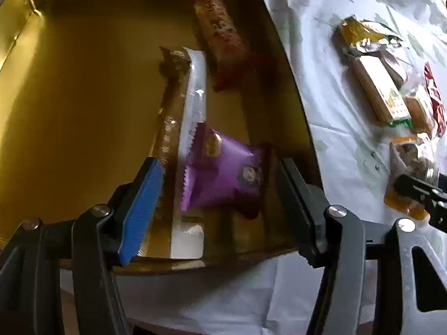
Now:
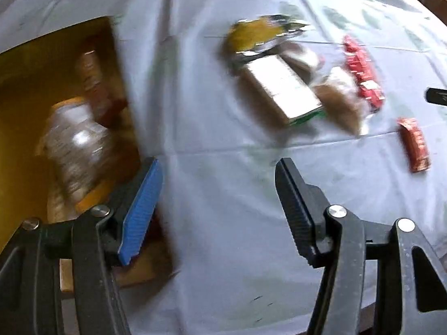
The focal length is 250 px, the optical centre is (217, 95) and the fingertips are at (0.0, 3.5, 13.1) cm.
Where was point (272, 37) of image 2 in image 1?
[377, 42]
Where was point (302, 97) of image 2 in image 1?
[397, 103]
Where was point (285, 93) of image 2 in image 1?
[386, 94]
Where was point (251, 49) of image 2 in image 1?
[362, 46]
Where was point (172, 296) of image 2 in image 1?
[269, 273]
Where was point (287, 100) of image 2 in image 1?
[388, 101]
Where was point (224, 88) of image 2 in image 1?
[336, 73]
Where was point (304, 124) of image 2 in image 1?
[395, 127]
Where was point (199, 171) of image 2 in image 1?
[317, 145]
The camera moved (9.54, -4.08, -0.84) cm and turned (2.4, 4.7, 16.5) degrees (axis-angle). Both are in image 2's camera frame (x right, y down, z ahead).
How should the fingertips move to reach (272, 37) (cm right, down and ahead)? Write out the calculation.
Same point in image 1: (377, 42)
Lens distortion: too large to triangulate
Depth by eye ≈ 30.6 cm
Right of the camera ≈ 6.9 cm
Down from the camera ≈ -7.3 cm
From the fingertips = (right, down, depth) - fingertips = (6.9, -7.3, 30.6) - (0.0, 3.5, 13.1) = (6.9, -10.8, 17.5) cm
Is that point where the fingertips would close? no
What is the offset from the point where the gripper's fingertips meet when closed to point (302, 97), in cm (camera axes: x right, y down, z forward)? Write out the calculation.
Same point in image 1: (397, 103)
Lens distortion: too large to triangulate
Depth by eye ≈ 25.9 cm
Right of the camera ≈ 9.1 cm
Down from the camera ≈ 0.3 cm
From the fingertips = (right, down, depth) - fingertips = (9.1, 0.3, 25.9) - (0.0, 3.5, 13.1) = (9.1, -3.2, 12.8) cm
Is that point where the fingertips would close? no
